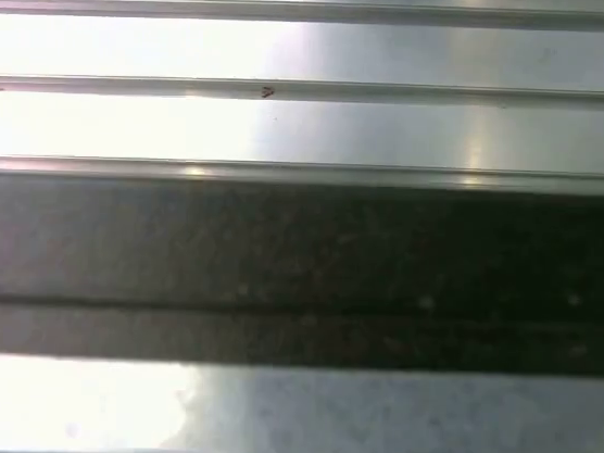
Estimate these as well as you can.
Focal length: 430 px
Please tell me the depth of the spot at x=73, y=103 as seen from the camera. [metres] 0.210
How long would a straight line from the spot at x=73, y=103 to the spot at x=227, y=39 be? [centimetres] 8.2
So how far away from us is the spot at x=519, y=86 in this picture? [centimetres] 20.5
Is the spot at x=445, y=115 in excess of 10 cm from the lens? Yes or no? Yes.
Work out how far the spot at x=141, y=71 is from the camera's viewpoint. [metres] 0.209
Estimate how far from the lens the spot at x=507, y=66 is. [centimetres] 20.6
